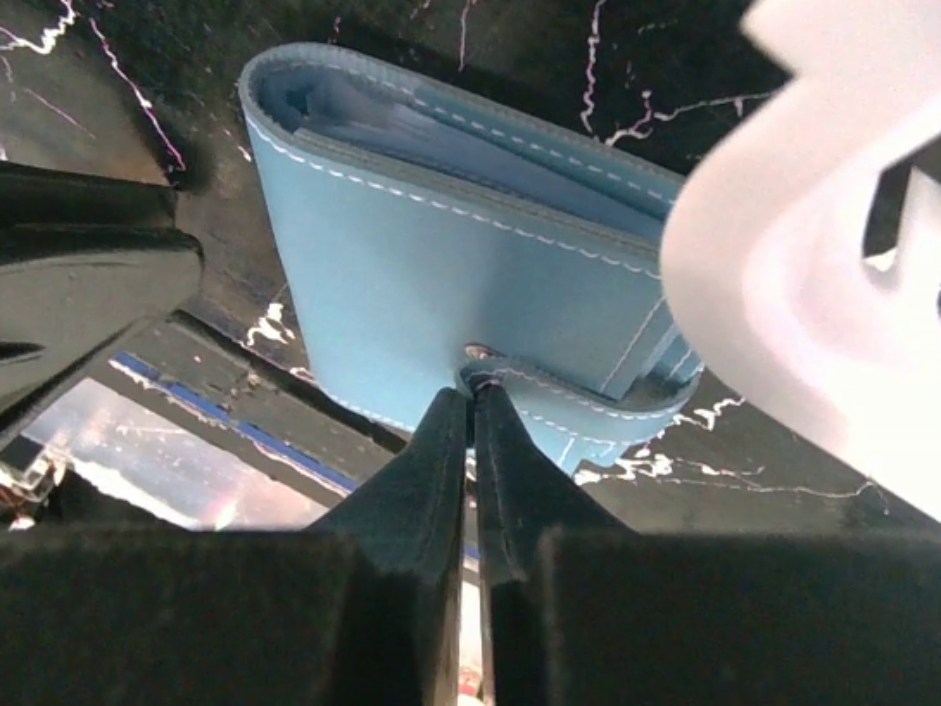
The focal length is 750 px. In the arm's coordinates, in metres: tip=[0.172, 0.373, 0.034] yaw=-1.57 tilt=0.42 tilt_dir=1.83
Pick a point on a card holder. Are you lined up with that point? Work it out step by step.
Card holder: pixel (467, 223)
Going straight down, the gripper lands at: (506, 321)
Offset right in the image ≈ -0.002 m
Offset up in the image ≈ 0.050 m
Image right, in the arm's axes = (cos(yaw), sin(yaw)) = (cos(-1.57), sin(-1.57)) = (0.001, -1.000)
Image up, in the arm's axes = (-sin(yaw), cos(yaw)) = (1.000, 0.001)
Move = offset right × image right + offset up × image up = -0.002 × (0.001, -1.000) + 0.050 × (1.000, 0.001) = (0.050, 0.002) m
New position = tip + move = (0.172, 0.373) + (0.050, 0.002) = (0.222, 0.375) m
Distance to move = √(0.050² + 0.002²) = 0.050 m
Lined up (within 0.02 m)? 0.050 ≥ 0.02, so no
